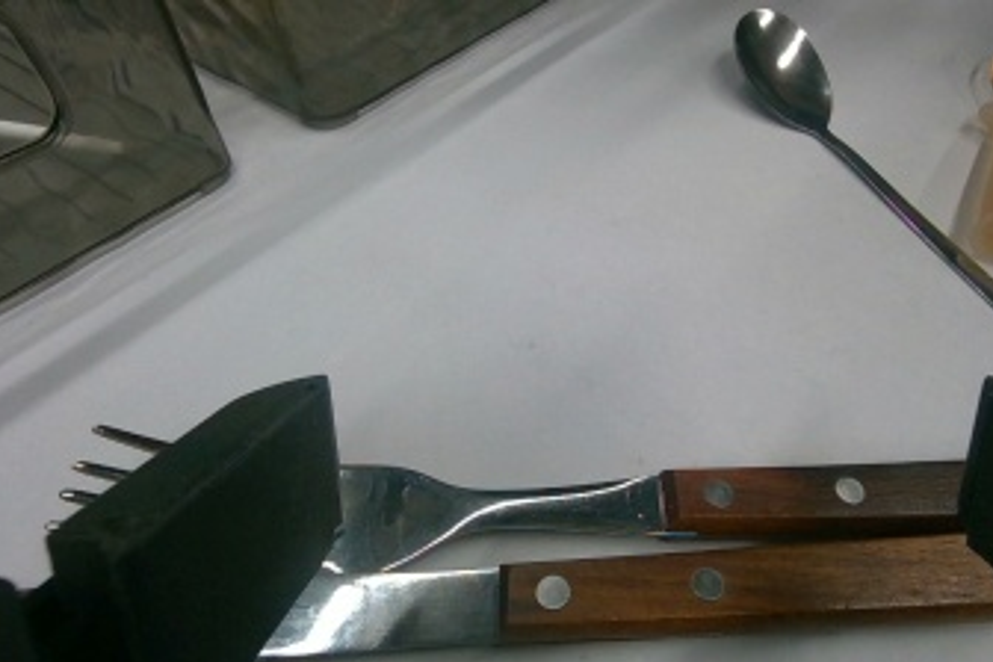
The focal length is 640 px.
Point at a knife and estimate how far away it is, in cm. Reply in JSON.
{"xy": [893, 577], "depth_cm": 11.6}
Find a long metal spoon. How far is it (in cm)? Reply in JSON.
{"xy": [781, 60], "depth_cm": 22.2}
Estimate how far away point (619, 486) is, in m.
0.131
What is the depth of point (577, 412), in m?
0.147
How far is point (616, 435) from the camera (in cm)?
14.4
